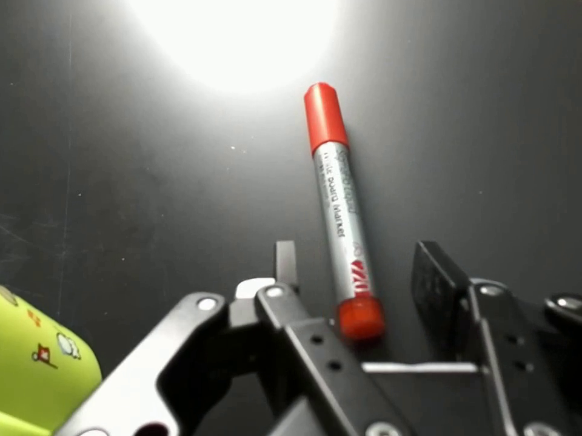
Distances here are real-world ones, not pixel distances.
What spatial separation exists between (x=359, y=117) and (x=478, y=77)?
0.065 m

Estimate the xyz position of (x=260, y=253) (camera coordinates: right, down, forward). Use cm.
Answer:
(-1.4, 1.6, 20.4)

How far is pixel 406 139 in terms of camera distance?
0.226 metres

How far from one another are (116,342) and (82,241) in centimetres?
7.0

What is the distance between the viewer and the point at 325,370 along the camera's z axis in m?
0.086

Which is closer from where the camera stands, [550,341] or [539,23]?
[550,341]

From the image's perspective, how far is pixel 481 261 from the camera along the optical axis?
178 mm

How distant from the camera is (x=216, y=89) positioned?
0.290 metres

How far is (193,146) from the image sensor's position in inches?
10.28

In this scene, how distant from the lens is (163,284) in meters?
0.206

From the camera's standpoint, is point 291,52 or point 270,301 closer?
point 270,301

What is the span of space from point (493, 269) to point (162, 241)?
151 millimetres

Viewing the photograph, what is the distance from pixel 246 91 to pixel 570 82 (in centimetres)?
17.6

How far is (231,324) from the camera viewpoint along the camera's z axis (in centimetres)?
11.6

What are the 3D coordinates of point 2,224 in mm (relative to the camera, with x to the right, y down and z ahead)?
(-172, 4, 261)

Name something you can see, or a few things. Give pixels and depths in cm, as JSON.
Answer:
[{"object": "marker", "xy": [343, 211], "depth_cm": 18.8}]

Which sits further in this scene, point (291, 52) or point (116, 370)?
point (291, 52)

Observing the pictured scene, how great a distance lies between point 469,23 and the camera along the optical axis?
26.9 centimetres
